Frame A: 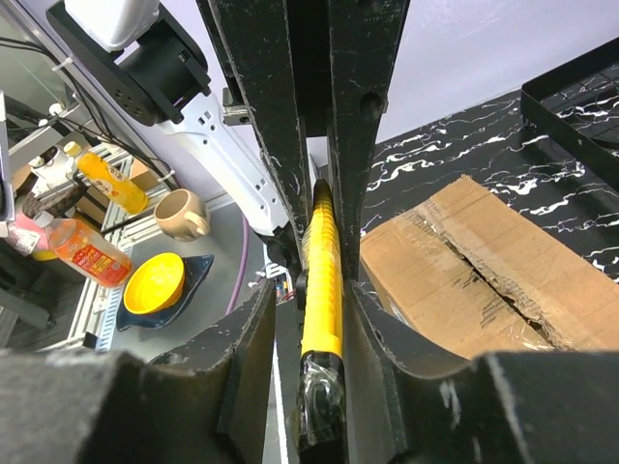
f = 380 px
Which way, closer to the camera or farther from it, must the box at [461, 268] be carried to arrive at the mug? Farther.
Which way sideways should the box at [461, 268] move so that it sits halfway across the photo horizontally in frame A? Left.
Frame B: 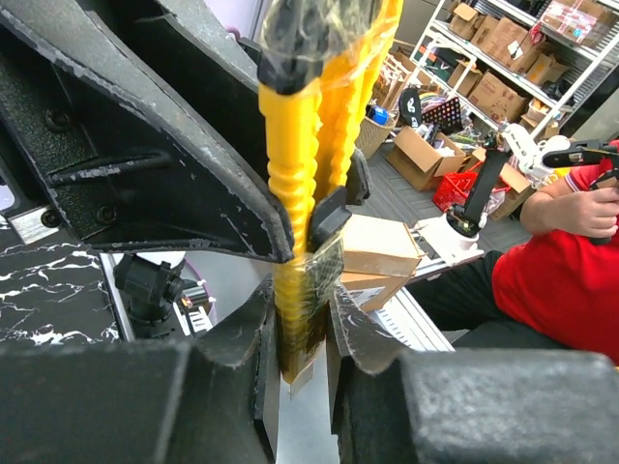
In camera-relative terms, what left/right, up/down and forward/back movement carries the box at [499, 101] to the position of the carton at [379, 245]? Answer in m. 1.662 m left / 1.279 m down / 2.882 m back.
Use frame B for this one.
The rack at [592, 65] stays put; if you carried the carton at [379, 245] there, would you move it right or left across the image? Right.
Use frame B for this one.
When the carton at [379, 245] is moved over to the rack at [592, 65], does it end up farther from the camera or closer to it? Farther.
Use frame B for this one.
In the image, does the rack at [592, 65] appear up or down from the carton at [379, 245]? Up.
